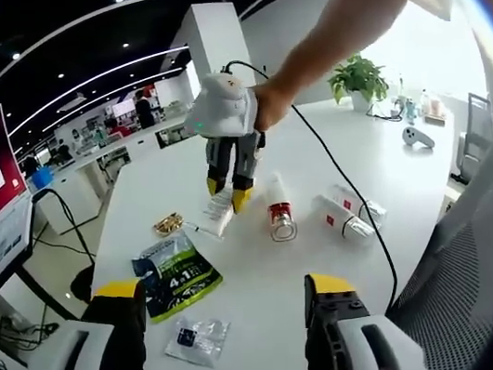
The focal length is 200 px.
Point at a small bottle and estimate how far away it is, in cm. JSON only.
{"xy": [282, 224], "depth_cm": 27.7}
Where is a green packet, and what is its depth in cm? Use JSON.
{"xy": [177, 275], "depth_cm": 26.9}
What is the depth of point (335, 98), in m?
1.009
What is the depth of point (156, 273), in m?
0.281
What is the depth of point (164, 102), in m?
5.201
